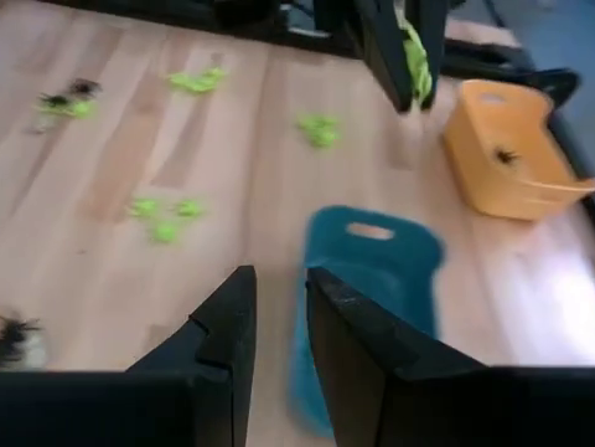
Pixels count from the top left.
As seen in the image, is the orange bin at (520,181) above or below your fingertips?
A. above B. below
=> A.
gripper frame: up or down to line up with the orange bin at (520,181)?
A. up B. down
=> B.
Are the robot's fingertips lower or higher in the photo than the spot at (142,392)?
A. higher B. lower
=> A.
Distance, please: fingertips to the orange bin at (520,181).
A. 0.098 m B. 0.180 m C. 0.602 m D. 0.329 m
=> D.
